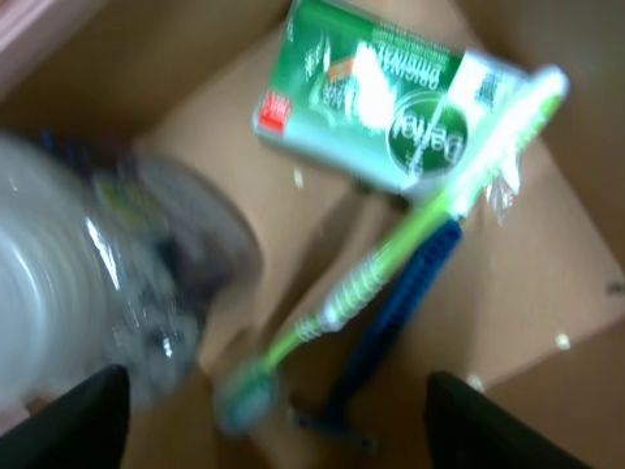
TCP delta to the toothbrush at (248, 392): 15mm to the left / 84mm down / 78mm forward
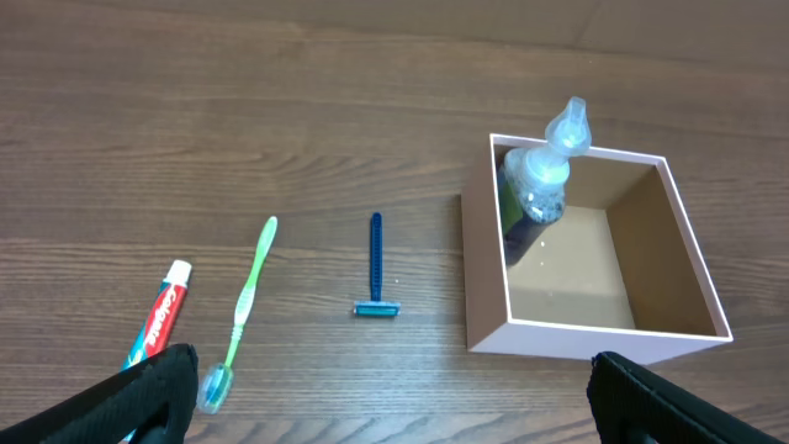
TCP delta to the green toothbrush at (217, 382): 147mm to the left / 191mm down / 166mm forward
